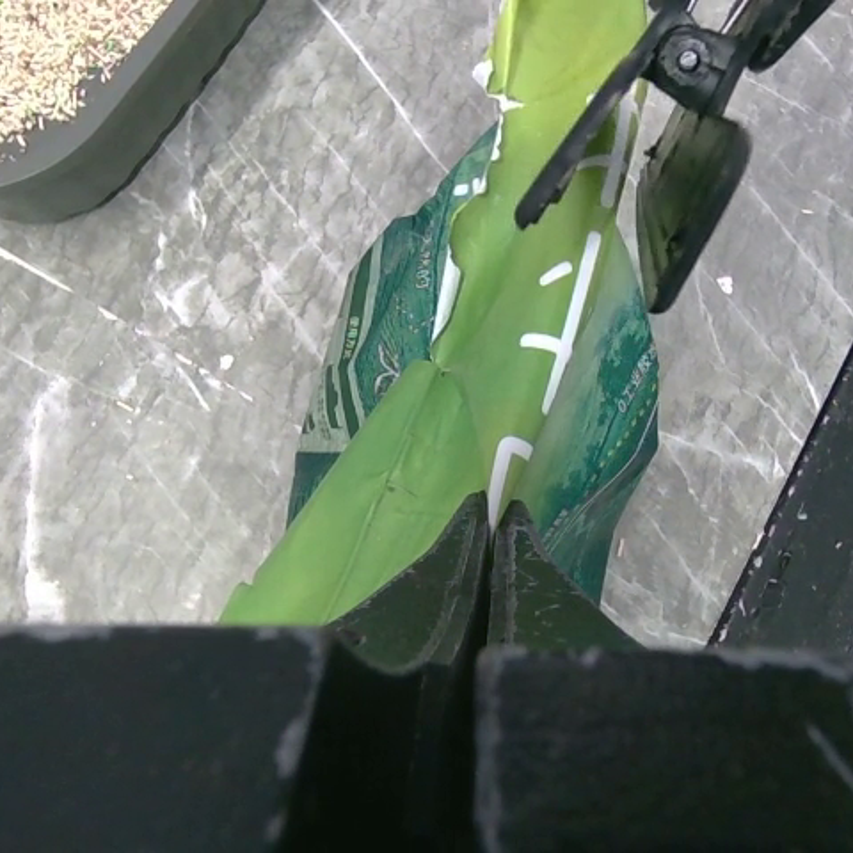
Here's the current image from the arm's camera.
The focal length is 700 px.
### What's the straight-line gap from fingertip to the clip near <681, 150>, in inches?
3

